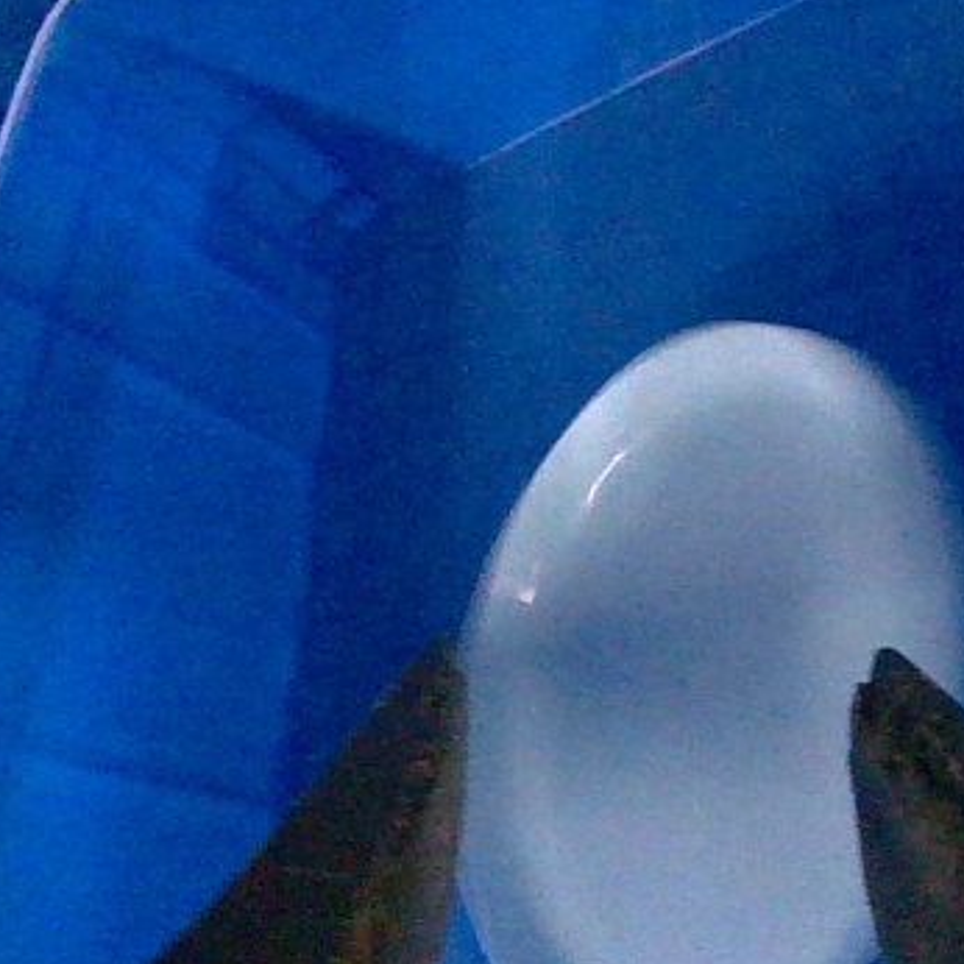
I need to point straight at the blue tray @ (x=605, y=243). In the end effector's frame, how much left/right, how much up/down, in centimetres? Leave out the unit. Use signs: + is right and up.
0.5, -8.9
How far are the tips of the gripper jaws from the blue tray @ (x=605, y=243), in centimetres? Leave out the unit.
34.9
